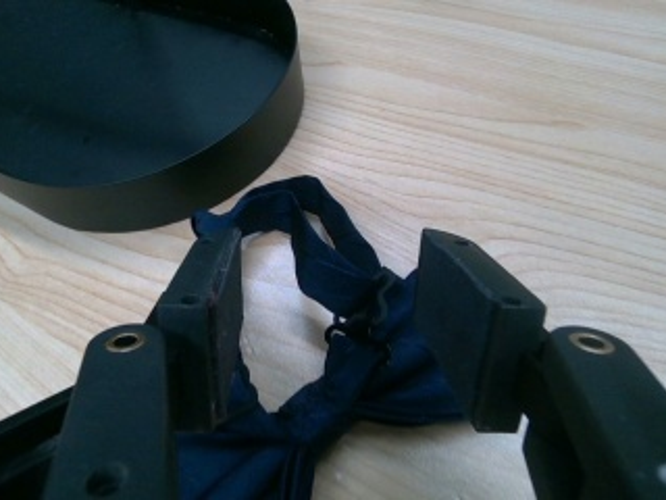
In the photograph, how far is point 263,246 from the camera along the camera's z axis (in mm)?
174

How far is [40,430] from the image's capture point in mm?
60

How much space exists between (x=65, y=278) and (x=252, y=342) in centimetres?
8.3

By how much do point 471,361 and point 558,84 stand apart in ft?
0.596

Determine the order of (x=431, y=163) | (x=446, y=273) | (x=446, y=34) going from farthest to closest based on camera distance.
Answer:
(x=446, y=34) → (x=431, y=163) → (x=446, y=273)

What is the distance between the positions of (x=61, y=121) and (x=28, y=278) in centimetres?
9.3

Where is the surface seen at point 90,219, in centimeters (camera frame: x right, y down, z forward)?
(-9.8, -1.2, 17.4)

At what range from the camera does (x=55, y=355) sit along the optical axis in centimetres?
15.3

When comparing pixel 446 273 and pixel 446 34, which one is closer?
pixel 446 273

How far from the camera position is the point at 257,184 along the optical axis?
0.628 feet

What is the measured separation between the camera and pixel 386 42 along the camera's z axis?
9.41 inches

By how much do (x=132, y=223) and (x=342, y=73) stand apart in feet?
0.415

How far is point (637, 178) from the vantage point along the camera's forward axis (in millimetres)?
183

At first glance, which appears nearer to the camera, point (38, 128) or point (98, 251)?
point (98, 251)

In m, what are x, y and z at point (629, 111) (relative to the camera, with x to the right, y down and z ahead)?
(0.125, -0.059, 0.202)

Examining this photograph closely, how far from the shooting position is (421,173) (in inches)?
7.46

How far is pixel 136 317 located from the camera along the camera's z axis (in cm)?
16.0
